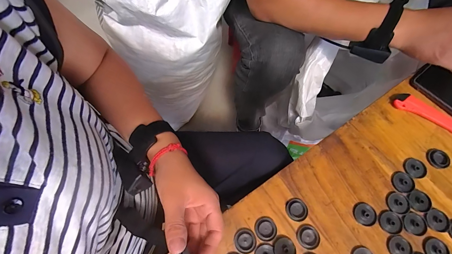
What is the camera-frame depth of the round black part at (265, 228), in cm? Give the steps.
Opposite edges: (265, 216), (265, 241)
True span across the view ≈ 3.8 cm
Span in pixels = 241 − 216 = 25 px
Focal length ≈ 240 px
Distance = focal length × true span ÷ span in pixels = 240 × 3.8 ÷ 25 = 36.5 cm
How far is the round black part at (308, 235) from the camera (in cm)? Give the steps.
Opposite edges: (307, 224), (308, 249)
True span across the view ≈ 3.8 cm
Span in pixels = √((308 − 307)² + (249 − 224)²) = 25 px
Distance = focal length × true span ÷ span in pixels = 240 × 3.8 ÷ 25 = 36.5 cm
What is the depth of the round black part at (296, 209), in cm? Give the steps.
Opposite edges: (297, 198), (297, 221)
True span across the view ≈ 3.7 cm
Span in pixels = 221 − 198 = 23 px
Distance = focal length × true span ÷ span in pixels = 240 × 3.7 ÷ 23 = 38.6 cm
